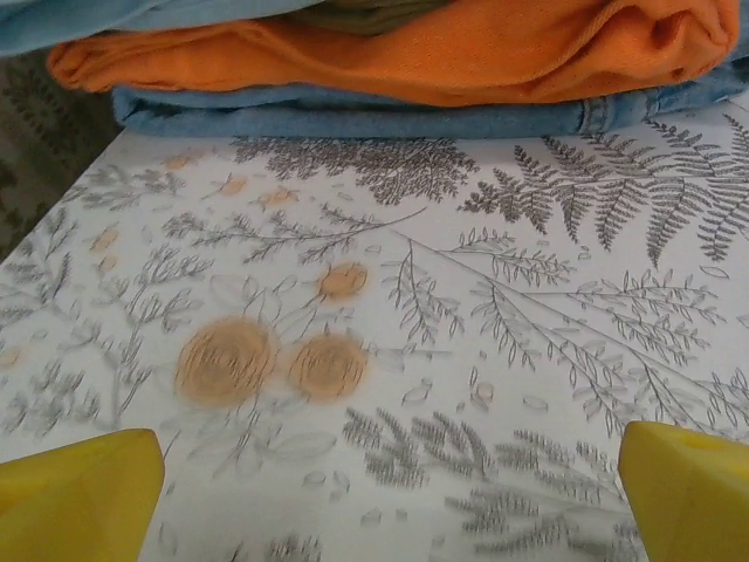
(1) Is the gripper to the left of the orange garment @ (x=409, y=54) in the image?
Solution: Yes.
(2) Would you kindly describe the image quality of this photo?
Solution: The photo looks somewhat soft and grainy, with fine details that aren't very crisp.
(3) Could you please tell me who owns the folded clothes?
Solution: I can't tell from the photo who owns the folded clothes.
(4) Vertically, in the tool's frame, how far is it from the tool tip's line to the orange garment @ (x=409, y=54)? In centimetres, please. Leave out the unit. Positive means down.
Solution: -7.5
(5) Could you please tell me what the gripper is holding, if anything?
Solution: The gripper isn't holding anything between its yellow fingers.
